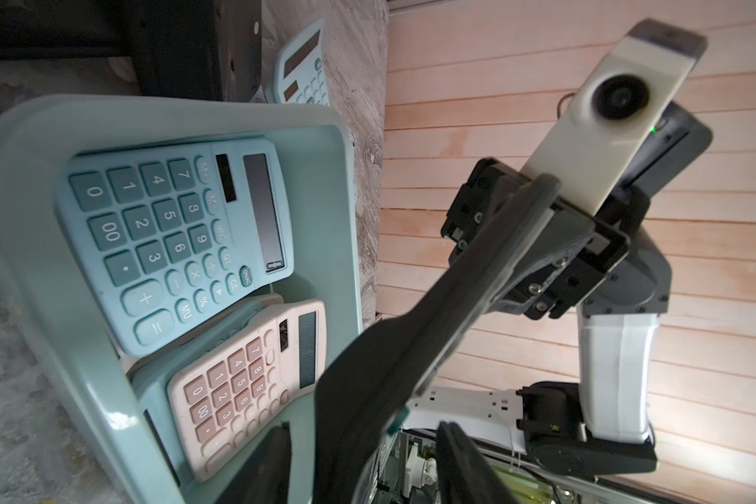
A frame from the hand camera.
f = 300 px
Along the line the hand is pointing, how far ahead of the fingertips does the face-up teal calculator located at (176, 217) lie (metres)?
Roughly 0.128 m.
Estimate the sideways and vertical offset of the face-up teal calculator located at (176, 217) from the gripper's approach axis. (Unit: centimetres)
12.4 cm to the left, 2.5 cm up.
